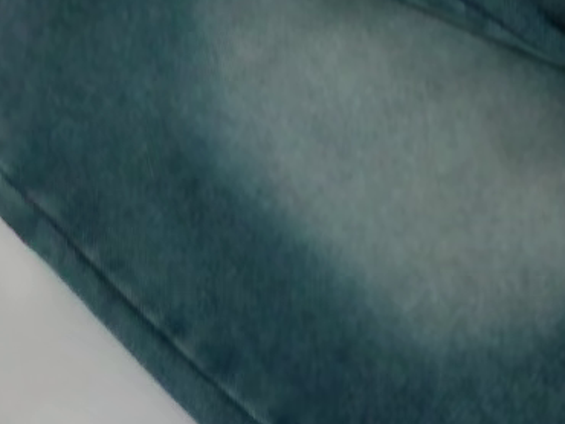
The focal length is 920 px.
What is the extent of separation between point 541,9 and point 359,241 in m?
0.090

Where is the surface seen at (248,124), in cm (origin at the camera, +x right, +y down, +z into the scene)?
(-1.2, -3.0, 32.2)

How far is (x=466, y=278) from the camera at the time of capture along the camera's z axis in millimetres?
274

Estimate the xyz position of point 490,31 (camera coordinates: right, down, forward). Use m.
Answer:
(0.066, -0.057, 0.291)

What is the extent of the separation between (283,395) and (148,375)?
0.049m

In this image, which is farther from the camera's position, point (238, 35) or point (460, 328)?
point (238, 35)

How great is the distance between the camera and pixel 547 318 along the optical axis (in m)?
0.260

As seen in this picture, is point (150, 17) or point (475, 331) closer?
point (475, 331)

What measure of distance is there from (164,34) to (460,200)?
133 millimetres

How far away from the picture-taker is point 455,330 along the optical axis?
26.9 centimetres

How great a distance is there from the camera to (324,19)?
32.4 cm

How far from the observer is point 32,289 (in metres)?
0.335

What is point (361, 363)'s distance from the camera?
0.277 m

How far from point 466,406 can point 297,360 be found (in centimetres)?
5.5

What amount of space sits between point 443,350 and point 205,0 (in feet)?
0.525

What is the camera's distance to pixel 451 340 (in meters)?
0.269

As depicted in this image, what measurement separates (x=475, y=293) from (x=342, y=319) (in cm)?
4.2

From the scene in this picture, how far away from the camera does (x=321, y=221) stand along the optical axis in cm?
29.9

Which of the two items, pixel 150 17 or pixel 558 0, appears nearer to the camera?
pixel 558 0

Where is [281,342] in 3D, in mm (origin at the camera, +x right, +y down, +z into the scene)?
(0, 41, 289)

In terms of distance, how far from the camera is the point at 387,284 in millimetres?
283
